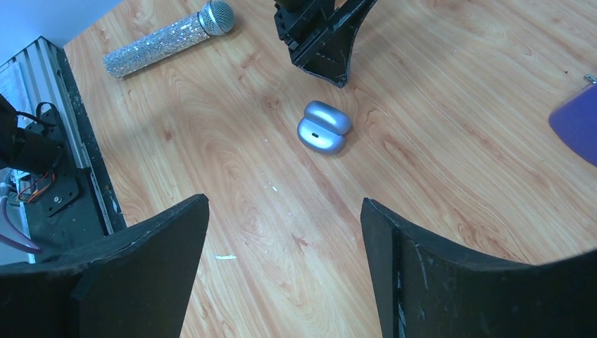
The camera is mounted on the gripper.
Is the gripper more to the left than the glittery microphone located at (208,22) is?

No.

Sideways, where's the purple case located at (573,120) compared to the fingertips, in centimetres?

27.9 to the right

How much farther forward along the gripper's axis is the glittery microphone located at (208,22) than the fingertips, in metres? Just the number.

0.380

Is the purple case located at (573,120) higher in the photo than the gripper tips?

Yes.

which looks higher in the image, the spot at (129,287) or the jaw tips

The jaw tips.

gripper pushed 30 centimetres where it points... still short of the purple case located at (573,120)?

No.

